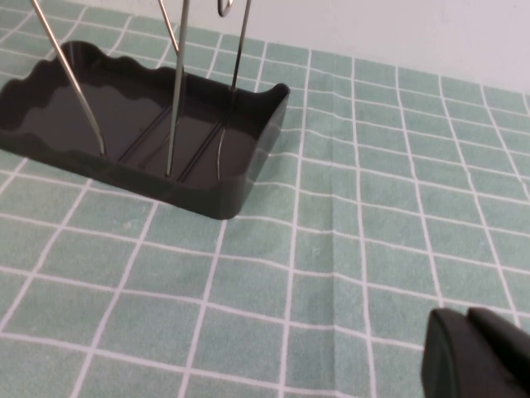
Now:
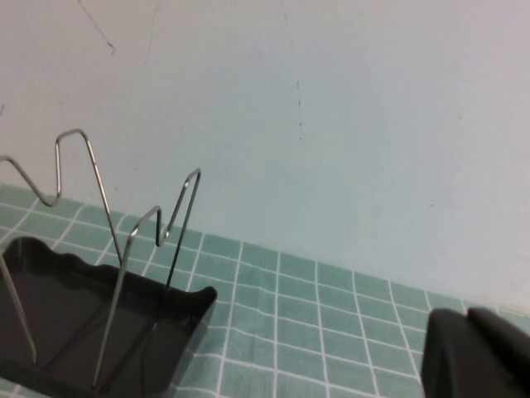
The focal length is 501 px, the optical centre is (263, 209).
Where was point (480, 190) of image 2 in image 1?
out of view
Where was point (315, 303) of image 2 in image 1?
[397, 107]
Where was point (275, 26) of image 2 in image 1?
out of view
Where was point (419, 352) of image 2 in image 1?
[519, 153]
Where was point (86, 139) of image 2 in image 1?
out of view
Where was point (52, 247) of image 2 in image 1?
[106, 54]
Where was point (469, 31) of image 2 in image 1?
out of view
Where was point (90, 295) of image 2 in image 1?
[152, 100]
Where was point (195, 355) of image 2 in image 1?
[269, 155]
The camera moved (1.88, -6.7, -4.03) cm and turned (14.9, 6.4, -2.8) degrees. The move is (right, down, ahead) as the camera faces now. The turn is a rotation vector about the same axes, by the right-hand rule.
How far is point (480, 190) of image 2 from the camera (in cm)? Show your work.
Match in image 1: out of view, so can't triangulate
Depth ≈ 57.9 cm
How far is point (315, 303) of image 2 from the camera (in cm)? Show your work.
Match in image 1: (397, 107)
Lens distortion: small
Without the rotation = (397, 107) rotated by (-14.9, -6.4, 2.8) degrees = (338, 245)
Disparity in y = 245 − 303 = -58 px
Pixels from centre = 245 − 209 = 36 px
Depth = (focal length × move down − pixels from centre × move ahead) ÷ disparity = (501 × (-6.7) − 36 × (-4.03)) ÷ (-58) = (-3356.7 − (-145.08)) ÷ (-58) = -3211.62 ÷ (-58) = 55.4 cm
